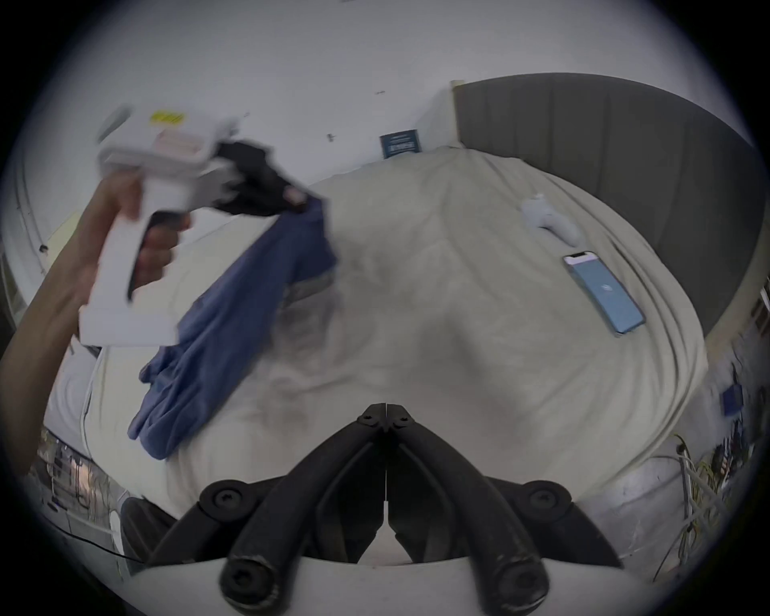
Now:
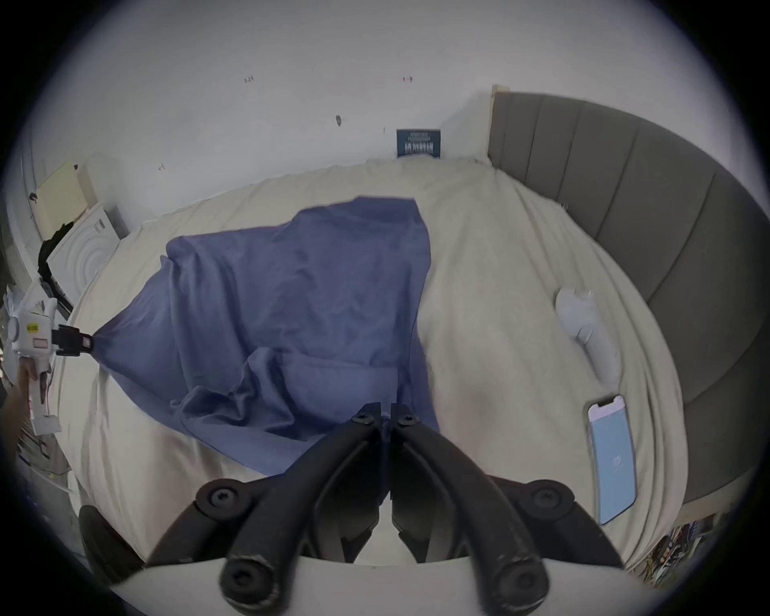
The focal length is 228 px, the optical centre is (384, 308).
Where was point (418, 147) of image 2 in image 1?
[401, 147]
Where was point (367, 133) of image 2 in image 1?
[356, 144]
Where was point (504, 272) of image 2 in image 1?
[481, 203]
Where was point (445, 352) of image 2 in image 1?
[451, 245]
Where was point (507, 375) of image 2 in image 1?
[496, 249]
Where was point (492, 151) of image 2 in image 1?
[462, 137]
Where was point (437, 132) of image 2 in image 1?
[414, 132]
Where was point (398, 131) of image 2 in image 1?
[381, 137]
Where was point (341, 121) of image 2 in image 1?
[333, 137]
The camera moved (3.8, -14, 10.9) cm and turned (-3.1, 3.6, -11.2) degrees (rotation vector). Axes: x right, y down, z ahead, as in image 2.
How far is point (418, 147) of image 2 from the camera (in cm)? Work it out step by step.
In image 1: (401, 147)
Lens distortion: too large to triangulate
Estimated depth ≈ 76.5 cm
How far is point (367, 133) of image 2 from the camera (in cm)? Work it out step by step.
In image 1: (356, 144)
Lens distortion: too large to triangulate
Estimated depth ≈ 72.3 cm
